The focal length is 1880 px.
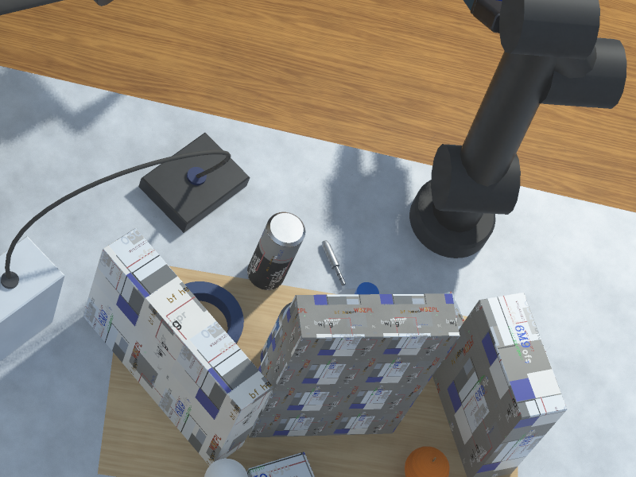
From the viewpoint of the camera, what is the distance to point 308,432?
8.153 ft

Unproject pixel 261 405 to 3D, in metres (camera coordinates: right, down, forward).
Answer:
(-0.071, 0.209, 2.346)

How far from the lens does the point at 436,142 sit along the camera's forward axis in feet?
12.289

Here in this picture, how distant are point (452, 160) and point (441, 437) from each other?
0.377 metres

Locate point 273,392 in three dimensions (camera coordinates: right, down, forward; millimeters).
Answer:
(-56, 192, 2352)

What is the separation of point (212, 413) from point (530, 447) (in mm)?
428

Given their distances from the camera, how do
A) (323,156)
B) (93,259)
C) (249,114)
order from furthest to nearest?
(249,114), (323,156), (93,259)

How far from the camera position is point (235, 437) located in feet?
7.847

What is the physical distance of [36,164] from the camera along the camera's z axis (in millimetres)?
2599

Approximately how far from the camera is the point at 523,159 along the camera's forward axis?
12.391ft

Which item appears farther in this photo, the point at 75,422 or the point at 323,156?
the point at 323,156

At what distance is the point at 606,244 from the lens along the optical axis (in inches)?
108.81

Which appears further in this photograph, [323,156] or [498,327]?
[323,156]

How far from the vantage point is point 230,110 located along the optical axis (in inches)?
144.30

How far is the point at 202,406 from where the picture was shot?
2.362m

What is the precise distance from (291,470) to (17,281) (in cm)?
43.0

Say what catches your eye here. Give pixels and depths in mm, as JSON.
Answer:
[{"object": "box", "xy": [175, 347], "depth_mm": 2332}]

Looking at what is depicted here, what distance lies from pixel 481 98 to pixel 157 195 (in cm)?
136.9
